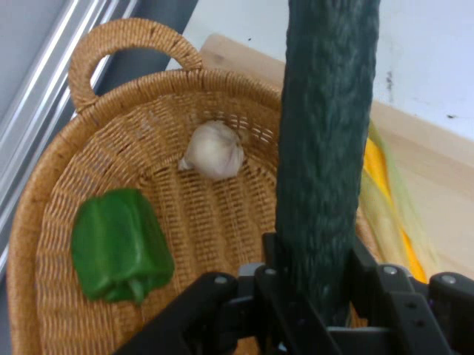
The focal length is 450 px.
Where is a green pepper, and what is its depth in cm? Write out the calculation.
Position in the image: (122, 260)
Edges: (98, 196), (137, 303)
Size in the image = √((137 − 98)² + (303 − 196)²) = 114 px
Physical size ≈ 8.7 cm
Distance from the camera = focal length × physical size ÷ size in the image = 450 × 8.7 ÷ 114 = 34.3 cm
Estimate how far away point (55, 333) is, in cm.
35.2
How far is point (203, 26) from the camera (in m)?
0.431
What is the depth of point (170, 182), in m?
0.400
